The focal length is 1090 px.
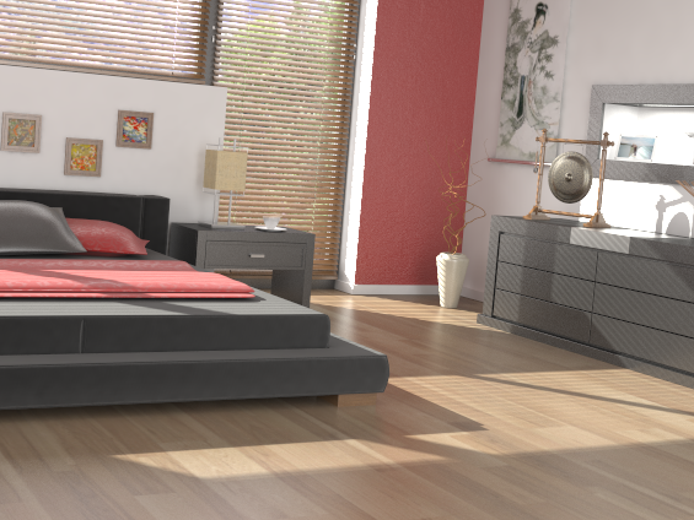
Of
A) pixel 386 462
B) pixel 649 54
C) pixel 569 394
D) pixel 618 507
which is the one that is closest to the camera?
pixel 618 507

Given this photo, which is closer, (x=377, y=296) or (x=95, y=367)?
(x=95, y=367)

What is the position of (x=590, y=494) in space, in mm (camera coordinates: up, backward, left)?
(-663, -3141, -686)

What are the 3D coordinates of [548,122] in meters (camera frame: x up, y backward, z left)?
(0.82, -6.46, -1.19)

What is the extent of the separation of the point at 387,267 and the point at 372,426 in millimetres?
3307

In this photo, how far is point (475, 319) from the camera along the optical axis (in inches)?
245

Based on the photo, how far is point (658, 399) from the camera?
4515 mm

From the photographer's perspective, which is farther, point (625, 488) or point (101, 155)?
point (101, 155)

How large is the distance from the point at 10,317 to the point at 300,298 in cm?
277

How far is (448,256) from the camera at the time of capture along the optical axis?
6.52 metres

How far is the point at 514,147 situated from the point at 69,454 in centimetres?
427

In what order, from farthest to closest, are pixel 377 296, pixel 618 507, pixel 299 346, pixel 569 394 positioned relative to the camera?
pixel 377 296, pixel 569 394, pixel 299 346, pixel 618 507

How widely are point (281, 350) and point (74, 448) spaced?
96 cm

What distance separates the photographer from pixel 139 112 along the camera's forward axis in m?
5.88

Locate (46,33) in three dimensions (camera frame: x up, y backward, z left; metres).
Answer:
(1.24, -5.86, 1.65)

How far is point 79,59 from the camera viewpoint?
595cm

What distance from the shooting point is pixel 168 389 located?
354 centimetres

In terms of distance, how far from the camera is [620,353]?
5.21 m

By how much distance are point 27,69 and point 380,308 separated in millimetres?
2375

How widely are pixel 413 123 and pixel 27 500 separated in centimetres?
463

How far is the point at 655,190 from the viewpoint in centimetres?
576

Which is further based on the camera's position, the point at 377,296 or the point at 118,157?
the point at 377,296

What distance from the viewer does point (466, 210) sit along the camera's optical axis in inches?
283
